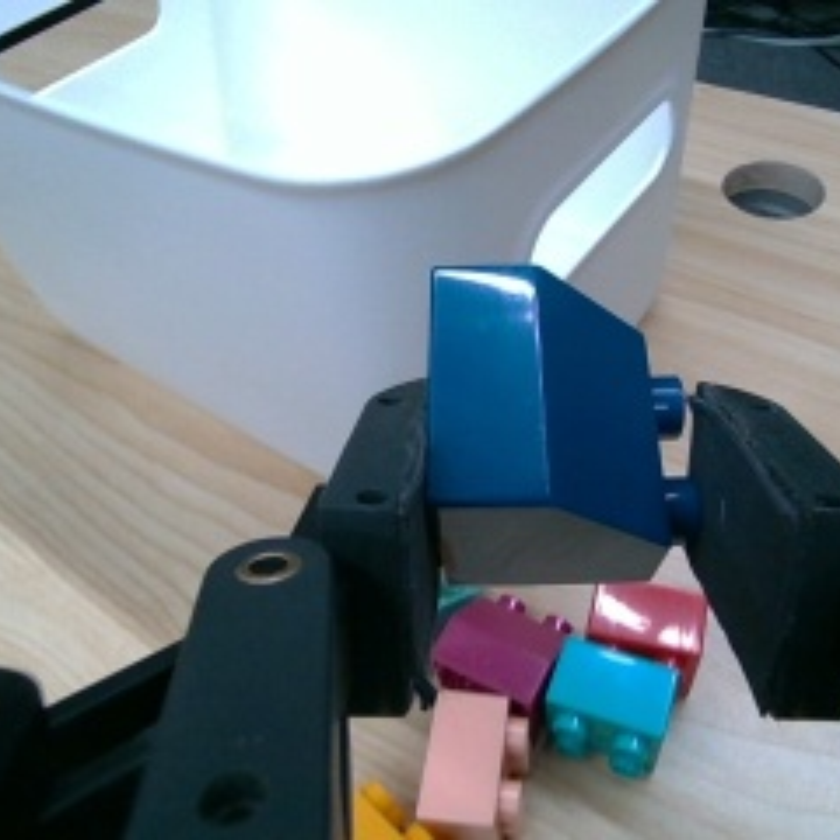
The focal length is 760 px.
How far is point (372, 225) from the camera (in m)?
0.155
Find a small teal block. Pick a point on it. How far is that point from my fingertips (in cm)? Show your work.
Where the fingertips would meet: at (565, 478), depth ≈ 11.2 cm
Small teal block: at (614, 691), depth ≈ 19.7 cm
Forward = object depth - fingertip depth = 19.7 - 11.2 = 8.5 cm
Right of the fingertips ≈ 2.0 cm
Down from the fingertips ≈ 6.2 cm
Straight-line distance = √(forward² + right² + down²) = √(8.5² + 2.0² + 6.2²) = 10.7 cm
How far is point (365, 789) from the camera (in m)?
0.189
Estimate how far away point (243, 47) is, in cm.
37.4
